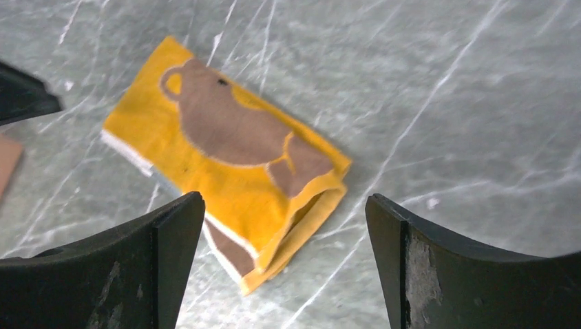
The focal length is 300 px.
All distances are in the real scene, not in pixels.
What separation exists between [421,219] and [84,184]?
37.4cm

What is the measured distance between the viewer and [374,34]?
28.3cm

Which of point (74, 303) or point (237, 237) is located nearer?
point (74, 303)

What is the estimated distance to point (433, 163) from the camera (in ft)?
0.83

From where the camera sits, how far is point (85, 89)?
0.37m

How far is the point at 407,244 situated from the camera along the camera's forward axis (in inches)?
3.65

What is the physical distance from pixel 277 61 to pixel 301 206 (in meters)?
0.16

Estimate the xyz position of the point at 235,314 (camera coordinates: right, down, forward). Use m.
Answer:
(-0.051, 0.139, 0.278)

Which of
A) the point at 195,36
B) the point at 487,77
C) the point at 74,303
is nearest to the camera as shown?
the point at 74,303

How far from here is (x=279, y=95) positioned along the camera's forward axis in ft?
0.98

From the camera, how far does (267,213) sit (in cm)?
25.8

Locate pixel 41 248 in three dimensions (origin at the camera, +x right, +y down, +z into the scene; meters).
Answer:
(-0.289, 0.098, 0.349)

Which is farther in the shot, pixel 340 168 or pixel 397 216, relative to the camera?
pixel 340 168

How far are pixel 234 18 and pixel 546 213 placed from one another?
0.34 metres

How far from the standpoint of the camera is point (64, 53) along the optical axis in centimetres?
38.7

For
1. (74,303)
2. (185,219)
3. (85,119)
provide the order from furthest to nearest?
(85,119) > (185,219) > (74,303)

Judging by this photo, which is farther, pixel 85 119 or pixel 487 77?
pixel 85 119

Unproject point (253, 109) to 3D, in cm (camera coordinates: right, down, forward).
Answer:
(-3.4, -5.1, 27.8)

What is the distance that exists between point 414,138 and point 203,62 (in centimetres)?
21.6

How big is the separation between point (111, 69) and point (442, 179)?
385mm

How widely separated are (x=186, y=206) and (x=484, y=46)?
27.7 cm

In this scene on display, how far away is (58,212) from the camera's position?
35.0 centimetres

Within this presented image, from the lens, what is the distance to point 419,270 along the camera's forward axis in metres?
0.08
